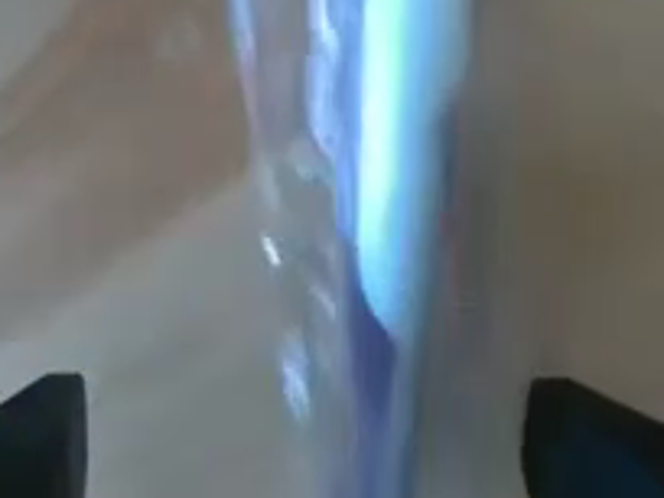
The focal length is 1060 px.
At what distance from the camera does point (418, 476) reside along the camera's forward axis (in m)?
0.11

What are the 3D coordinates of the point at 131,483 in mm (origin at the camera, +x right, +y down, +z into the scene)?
(-22, 25, 112)

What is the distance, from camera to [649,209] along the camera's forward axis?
3.67 inches

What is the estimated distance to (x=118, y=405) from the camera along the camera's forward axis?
0.349 ft

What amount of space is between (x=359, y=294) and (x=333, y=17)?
2.6 centimetres

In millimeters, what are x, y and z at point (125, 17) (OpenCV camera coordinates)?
(-17, -19, 87)

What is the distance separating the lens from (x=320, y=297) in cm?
9.9

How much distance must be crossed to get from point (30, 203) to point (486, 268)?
4.2cm

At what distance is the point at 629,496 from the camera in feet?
0.29

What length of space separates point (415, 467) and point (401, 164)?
0.112 feet

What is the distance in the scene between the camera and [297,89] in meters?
0.09

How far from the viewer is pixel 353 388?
0.10 meters

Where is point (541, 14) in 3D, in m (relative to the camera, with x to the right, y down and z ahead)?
(0.016, -0.018, 0.085)

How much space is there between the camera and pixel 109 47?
3.46 inches

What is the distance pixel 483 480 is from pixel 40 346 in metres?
0.05

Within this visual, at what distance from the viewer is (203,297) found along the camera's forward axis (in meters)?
0.10
